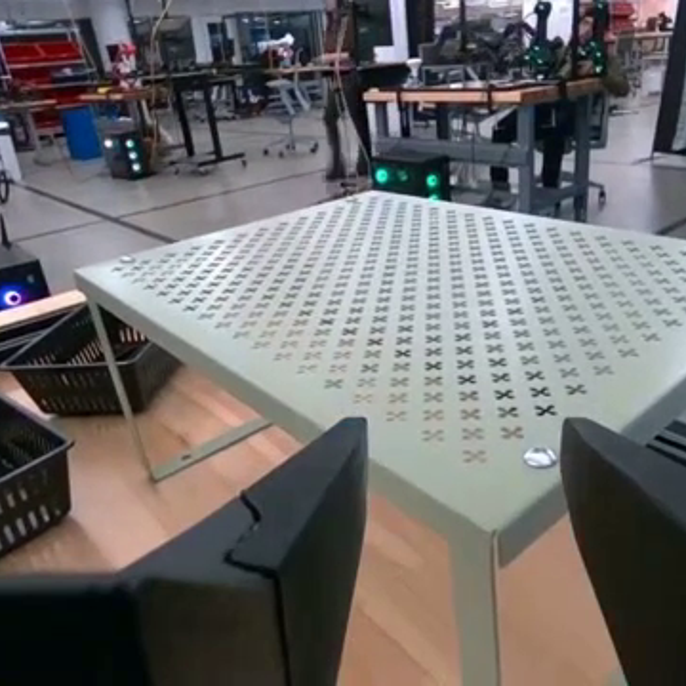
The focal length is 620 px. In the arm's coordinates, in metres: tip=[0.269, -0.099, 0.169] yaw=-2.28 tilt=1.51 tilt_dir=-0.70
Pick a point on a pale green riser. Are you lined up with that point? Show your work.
Pale green riser: pixel (456, 305)
Spot straight below the gripper: (484, 603)
Error right in the picture ≈ 0.003 m
Error up in the picture ≈ 0.157 m
Picture right, in the arm's axes = (cos(yaw), sin(yaw)) = (cos(-2.28), sin(-2.28)) = (-0.651, -0.759)
Picture up, in the arm's axes = (-sin(yaw), cos(yaw)) = (0.759, -0.651)
Move = error right × picture right + error up × picture up = 0.003 × (-0.651, -0.759) + 0.157 × (0.759, -0.651) = (0.117, -0.104) m
Target = tip + move = (0.269, -0.099) + (0.117, -0.104) = (0.386, -0.203) m
Distance to move = √(0.117² + (-0.104)²) = 0.157 m
Lined up (within 0.02 m)? 0.157 ≥ 0.02, so no
